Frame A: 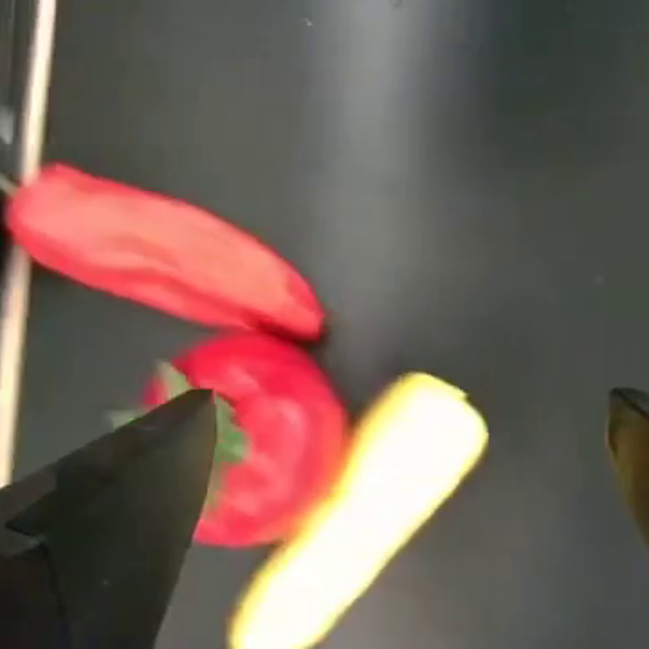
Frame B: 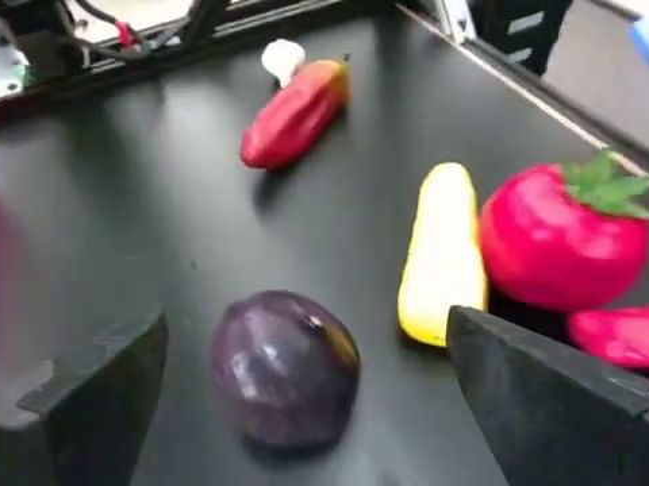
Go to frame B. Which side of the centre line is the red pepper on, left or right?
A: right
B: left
A
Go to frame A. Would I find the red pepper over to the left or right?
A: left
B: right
A
